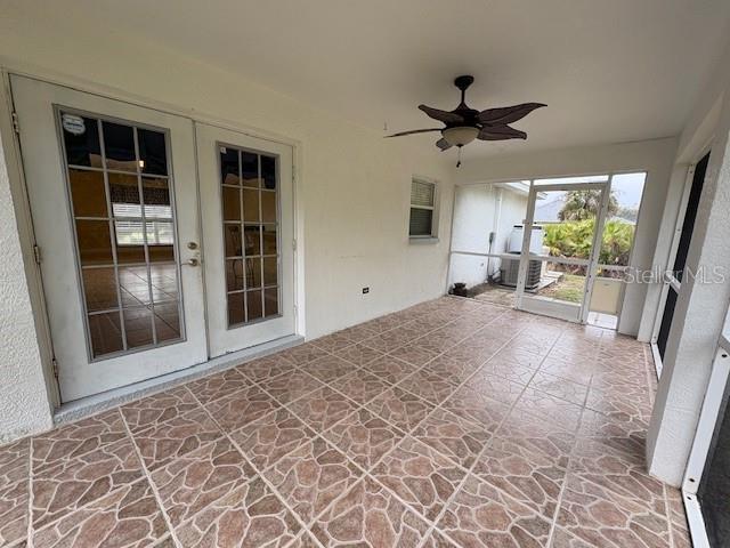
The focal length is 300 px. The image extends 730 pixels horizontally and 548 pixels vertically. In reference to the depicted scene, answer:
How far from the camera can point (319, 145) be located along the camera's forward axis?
10.2 ft

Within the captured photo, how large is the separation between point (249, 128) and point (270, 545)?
2.81 m

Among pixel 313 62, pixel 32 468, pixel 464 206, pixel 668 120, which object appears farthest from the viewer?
pixel 464 206

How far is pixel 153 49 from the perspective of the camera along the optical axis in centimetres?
202

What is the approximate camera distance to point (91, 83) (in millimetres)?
1837

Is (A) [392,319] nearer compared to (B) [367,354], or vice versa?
(B) [367,354]

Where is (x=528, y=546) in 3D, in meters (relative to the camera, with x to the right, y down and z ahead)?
(0.70, 1.16, 1.26)

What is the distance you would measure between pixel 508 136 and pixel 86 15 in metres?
3.03

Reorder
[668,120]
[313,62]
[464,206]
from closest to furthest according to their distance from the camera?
[313,62] < [668,120] < [464,206]

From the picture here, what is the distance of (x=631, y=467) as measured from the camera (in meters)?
1.71

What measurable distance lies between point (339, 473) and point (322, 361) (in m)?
1.32

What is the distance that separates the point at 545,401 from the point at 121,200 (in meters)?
3.46

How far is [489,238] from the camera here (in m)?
6.59

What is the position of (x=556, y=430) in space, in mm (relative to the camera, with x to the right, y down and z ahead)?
(1284, 1054, 1987)

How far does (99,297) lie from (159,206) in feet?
2.48

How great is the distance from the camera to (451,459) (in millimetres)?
1719

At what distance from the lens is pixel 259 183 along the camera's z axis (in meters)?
2.76

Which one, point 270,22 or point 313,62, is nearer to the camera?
point 270,22

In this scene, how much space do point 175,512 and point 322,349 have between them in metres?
1.83

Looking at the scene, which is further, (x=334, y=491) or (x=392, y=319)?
(x=392, y=319)

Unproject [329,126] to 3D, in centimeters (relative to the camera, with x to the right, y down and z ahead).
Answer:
(-38, -157, 315)

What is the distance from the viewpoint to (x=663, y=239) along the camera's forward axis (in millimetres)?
3434

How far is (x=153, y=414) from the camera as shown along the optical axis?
2.01m
